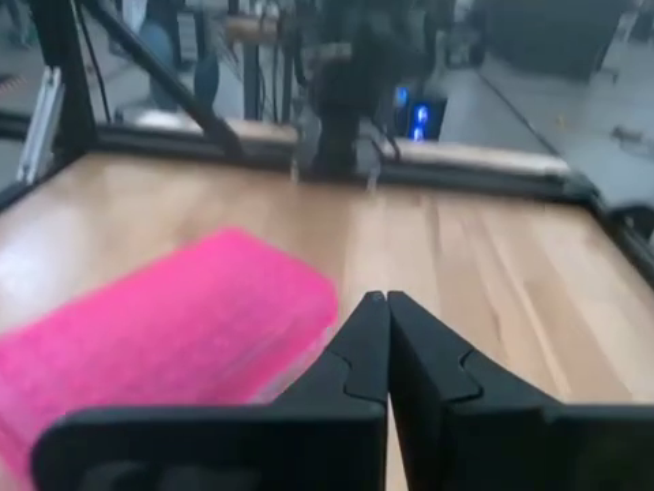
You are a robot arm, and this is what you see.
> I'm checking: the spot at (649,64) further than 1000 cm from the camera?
No
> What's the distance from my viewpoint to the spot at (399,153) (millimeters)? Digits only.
671
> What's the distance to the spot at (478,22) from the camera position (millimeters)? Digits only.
417
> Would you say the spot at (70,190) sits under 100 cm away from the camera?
Yes
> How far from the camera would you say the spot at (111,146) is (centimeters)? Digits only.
63.9
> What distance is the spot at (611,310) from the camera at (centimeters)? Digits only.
42.9
